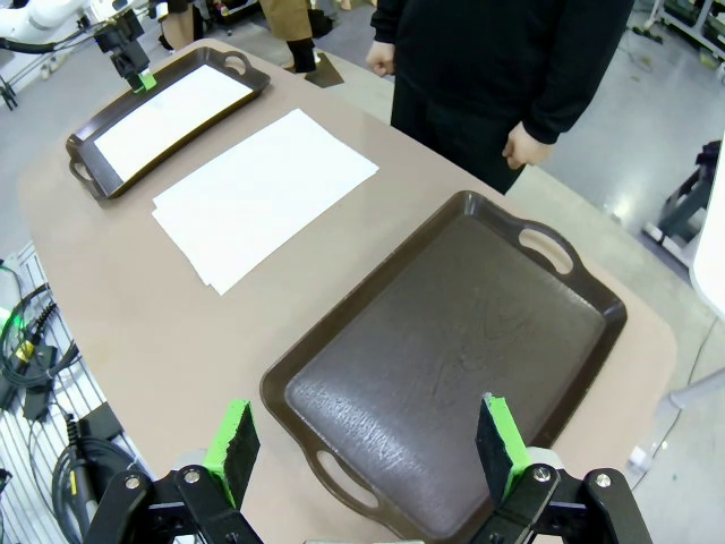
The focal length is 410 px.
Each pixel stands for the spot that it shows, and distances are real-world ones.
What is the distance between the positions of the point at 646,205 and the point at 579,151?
15.55 inches

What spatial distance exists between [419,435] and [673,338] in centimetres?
34.1

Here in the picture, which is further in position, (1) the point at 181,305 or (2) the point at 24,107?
(2) the point at 24,107

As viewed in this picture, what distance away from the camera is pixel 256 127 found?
1.963 ft

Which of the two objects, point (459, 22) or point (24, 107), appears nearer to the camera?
point (459, 22)

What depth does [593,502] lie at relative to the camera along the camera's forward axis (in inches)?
3.05

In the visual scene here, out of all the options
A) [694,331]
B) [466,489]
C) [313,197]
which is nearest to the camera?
[466,489]

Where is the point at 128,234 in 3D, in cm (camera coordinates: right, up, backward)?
(-32.3, 7.3, -53.1)

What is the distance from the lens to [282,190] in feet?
1.756

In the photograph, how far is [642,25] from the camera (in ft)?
7.059

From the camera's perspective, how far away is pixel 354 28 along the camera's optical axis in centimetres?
221.0

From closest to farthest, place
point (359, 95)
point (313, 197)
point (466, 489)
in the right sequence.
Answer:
point (466, 489) → point (313, 197) → point (359, 95)

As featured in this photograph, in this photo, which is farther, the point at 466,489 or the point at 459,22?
the point at 459,22

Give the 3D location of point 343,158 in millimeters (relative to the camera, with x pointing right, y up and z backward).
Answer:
(-13, 175, -551)

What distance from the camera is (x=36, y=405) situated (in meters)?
0.481

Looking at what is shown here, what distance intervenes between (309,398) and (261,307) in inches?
4.70

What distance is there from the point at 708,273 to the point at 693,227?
47.50 inches

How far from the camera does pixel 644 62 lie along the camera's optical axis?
1.876m

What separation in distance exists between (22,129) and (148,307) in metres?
2.849

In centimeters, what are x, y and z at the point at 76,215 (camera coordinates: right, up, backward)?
(-45.4, 11.3, -56.5)

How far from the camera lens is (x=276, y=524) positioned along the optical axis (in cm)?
37.1

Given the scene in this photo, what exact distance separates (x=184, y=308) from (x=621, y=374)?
522mm

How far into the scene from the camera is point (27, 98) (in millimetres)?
2313
